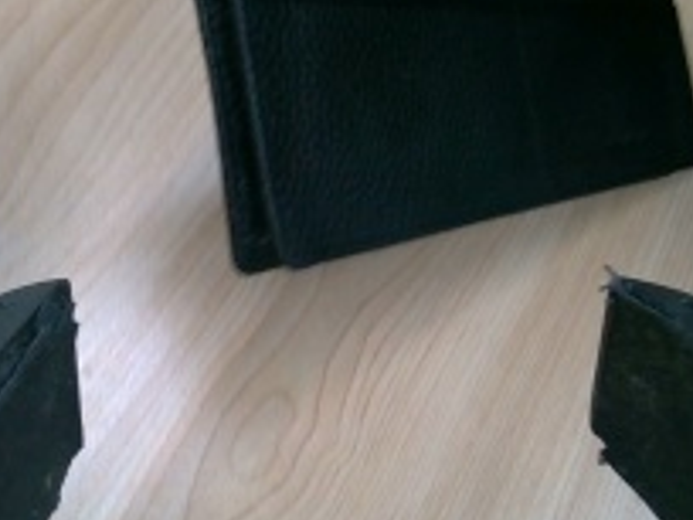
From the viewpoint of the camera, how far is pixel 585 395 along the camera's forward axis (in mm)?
217

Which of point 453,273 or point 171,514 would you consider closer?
point 171,514

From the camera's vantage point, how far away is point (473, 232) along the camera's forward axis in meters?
0.233

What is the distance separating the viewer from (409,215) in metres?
0.207

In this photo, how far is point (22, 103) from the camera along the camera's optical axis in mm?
205

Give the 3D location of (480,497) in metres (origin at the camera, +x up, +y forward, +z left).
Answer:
(-0.061, 0.193, -0.034)

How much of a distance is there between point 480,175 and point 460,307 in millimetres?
39

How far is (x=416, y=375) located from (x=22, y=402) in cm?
13.8

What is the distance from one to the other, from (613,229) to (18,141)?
18.7 centimetres

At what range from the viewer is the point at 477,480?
195 millimetres

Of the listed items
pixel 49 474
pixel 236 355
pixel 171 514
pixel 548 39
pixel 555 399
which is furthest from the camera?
pixel 548 39

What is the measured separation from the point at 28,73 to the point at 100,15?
33mm

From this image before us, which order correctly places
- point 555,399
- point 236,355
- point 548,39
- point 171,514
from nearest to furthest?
1. point 171,514
2. point 236,355
3. point 555,399
4. point 548,39

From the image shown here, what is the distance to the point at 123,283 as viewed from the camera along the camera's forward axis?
18.9cm

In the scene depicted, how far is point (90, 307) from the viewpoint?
183 millimetres

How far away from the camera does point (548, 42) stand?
0.243 metres

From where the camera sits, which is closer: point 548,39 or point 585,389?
point 585,389

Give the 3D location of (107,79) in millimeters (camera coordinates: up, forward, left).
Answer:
(55, 217, 73)

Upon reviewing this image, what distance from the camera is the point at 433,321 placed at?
0.213 metres

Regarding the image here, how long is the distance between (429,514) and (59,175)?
0.134m

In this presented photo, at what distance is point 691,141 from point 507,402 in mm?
130

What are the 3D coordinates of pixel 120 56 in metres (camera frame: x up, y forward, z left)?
(0.063, 0.223, 0.070)

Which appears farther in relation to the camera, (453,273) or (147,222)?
(453,273)
